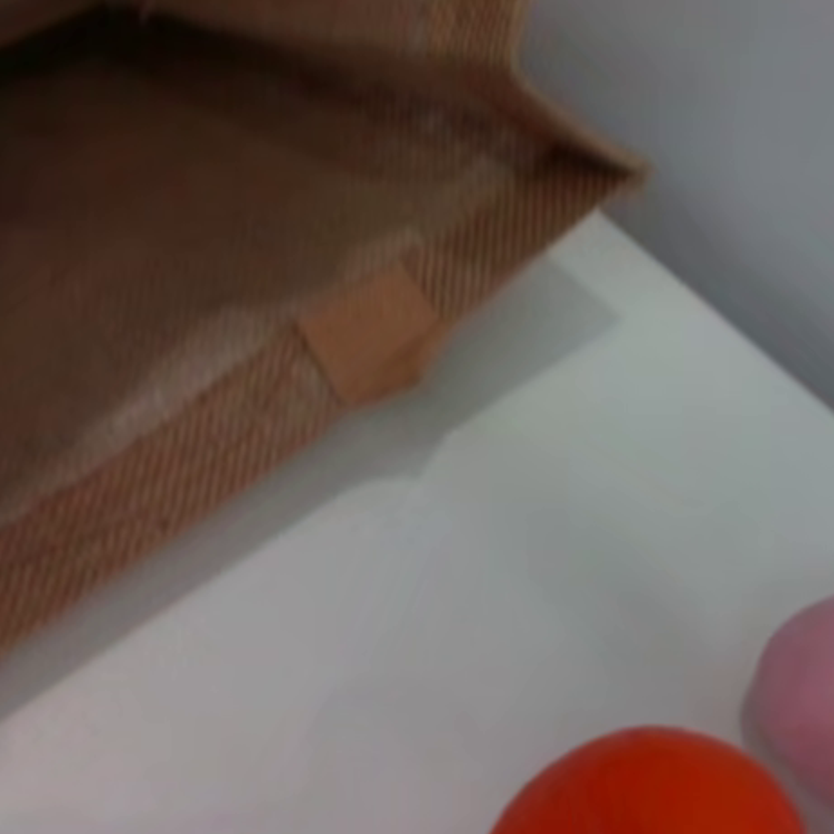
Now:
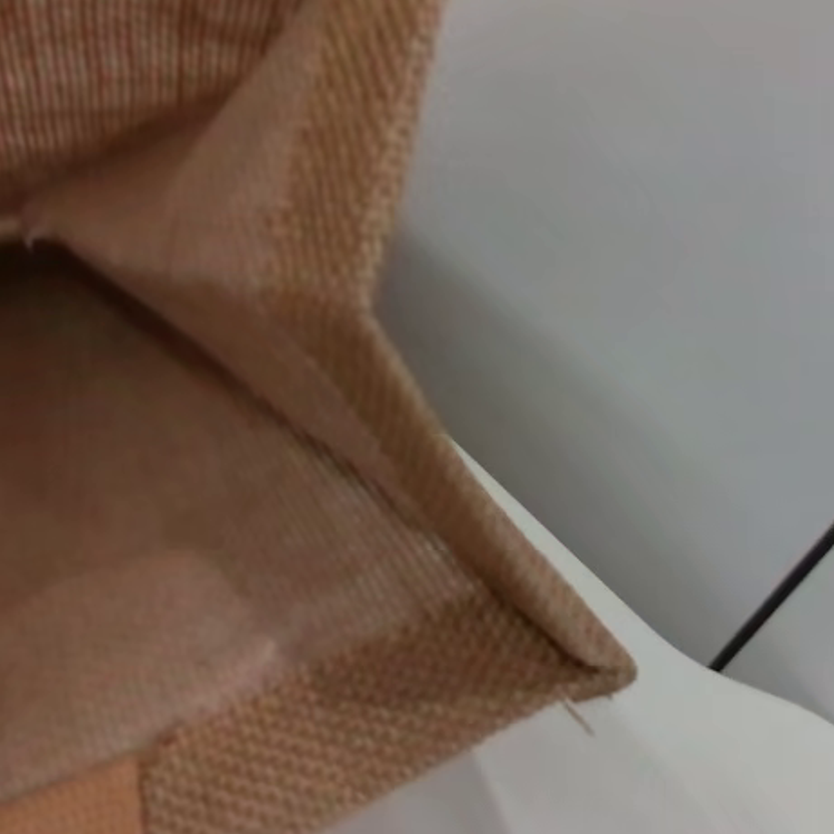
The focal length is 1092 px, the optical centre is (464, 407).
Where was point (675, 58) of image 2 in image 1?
out of view
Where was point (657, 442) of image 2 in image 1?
[831, 262]
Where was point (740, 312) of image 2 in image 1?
out of view
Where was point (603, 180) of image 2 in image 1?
[791, 33]
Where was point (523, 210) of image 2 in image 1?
[714, 61]
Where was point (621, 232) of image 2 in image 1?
[806, 79]
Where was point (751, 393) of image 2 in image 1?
out of view
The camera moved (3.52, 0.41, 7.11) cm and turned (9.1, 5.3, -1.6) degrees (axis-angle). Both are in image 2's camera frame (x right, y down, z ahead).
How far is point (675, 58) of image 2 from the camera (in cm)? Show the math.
Same point in image 1: out of view, so can't triangulate
Depth ≈ 28.2 cm
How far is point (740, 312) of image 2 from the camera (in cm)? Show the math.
Same point in image 1: out of view, so can't triangulate
Depth ≈ 29.4 cm
